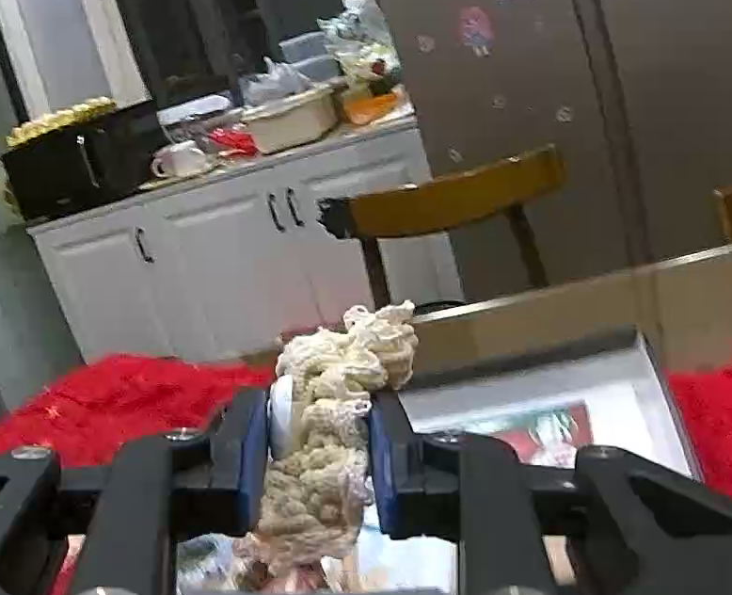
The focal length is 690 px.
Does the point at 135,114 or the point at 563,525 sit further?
the point at 135,114

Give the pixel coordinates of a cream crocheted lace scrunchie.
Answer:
[328, 428]

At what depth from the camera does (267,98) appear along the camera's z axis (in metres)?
2.005

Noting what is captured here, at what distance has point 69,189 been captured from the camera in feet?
7.003

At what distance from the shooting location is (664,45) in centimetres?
134.0

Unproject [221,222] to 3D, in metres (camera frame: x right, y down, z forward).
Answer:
(-0.434, -0.224, 2.076)

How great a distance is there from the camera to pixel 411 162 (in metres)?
1.911

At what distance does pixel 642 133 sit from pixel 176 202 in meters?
1.360

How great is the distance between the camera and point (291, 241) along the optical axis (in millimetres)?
2059

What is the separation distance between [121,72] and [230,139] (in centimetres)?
61.3

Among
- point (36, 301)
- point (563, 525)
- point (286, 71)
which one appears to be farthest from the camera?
point (36, 301)

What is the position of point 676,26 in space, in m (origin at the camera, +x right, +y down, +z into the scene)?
(0.679, -0.562, 1.321)

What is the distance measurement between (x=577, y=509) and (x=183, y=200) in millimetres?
2096

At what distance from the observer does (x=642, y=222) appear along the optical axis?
1.502m

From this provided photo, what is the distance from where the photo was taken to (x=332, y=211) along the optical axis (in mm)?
1327

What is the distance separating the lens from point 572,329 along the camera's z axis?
1.998ft

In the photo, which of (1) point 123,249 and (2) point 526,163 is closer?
(2) point 526,163

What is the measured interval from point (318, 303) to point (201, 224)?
430 mm
